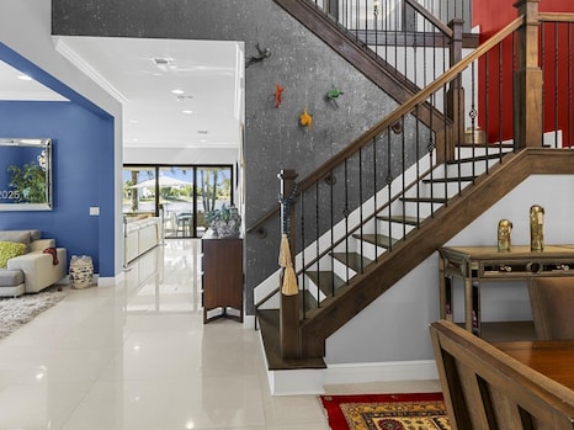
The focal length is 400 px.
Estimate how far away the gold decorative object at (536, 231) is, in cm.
257.0
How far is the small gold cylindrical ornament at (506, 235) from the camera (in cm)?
257.2
